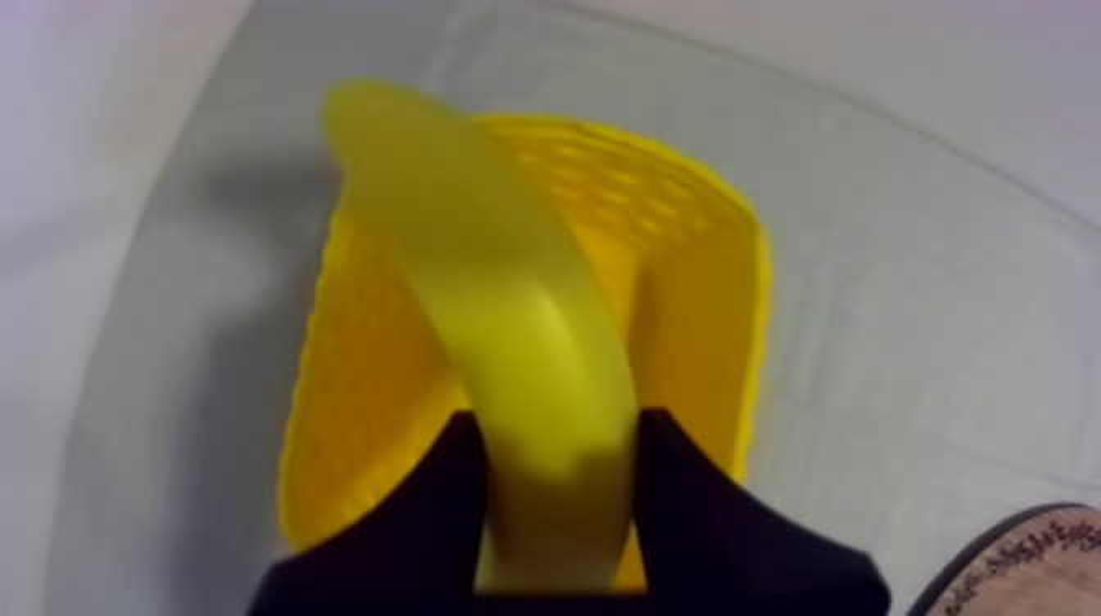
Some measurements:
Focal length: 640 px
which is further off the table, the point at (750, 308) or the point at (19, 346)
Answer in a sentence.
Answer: The point at (750, 308) is higher.
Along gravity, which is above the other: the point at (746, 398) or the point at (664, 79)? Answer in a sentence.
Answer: The point at (746, 398) is higher.
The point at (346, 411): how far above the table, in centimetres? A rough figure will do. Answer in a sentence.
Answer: It's 10 cm up.
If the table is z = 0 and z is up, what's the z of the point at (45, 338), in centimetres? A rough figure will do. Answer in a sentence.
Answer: Its height is 3 cm.
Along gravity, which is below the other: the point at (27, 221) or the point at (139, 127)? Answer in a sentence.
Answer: The point at (139, 127) is lower.
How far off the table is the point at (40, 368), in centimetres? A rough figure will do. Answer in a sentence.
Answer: Its height is 3 cm.
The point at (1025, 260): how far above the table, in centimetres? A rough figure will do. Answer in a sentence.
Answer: It's 0 cm up.
